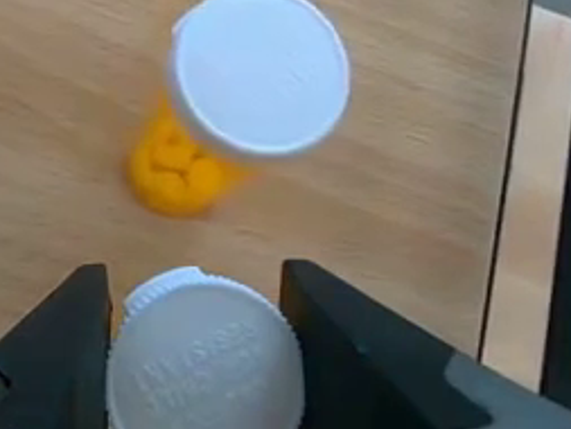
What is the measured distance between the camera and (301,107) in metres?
0.105

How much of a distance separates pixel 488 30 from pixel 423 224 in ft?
0.181

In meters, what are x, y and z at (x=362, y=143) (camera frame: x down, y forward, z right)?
(-0.017, 0.178, 0.017)

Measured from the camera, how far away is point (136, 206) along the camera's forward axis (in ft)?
0.514

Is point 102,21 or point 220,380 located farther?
point 102,21

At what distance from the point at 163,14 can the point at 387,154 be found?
6.2 cm

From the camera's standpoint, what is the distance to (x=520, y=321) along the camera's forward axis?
0.356m

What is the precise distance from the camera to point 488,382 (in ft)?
0.246

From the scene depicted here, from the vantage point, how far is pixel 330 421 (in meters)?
0.087

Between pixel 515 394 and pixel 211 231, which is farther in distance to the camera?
pixel 211 231

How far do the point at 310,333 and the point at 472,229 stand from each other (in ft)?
0.332

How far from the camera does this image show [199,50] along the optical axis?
101 mm

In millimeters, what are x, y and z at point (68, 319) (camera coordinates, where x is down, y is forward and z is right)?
(12, 83, -25)

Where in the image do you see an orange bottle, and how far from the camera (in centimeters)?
[201, 380], 9.1 centimeters

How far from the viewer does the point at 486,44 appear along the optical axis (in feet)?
0.642

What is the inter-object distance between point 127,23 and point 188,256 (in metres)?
0.055

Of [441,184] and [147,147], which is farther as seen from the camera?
[441,184]

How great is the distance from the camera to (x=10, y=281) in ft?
0.473
